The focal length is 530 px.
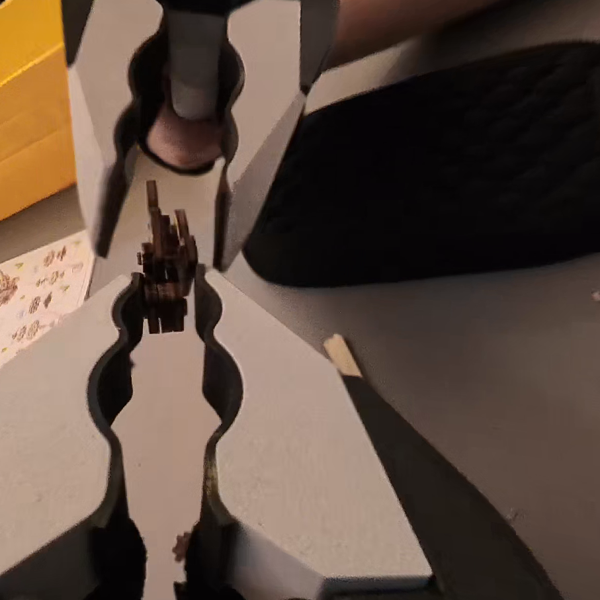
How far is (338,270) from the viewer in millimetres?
268

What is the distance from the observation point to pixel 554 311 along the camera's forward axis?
0.234m

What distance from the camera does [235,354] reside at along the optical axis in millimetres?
100

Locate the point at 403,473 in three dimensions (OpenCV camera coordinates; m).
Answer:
(0.014, 0.025, 0.081)

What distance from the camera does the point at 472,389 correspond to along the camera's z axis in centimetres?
22.4

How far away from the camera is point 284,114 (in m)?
0.173

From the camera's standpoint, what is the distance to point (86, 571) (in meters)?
0.066

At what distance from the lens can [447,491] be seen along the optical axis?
8.0cm

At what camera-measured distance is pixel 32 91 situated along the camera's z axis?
0.359m

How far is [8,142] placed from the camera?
1.272ft
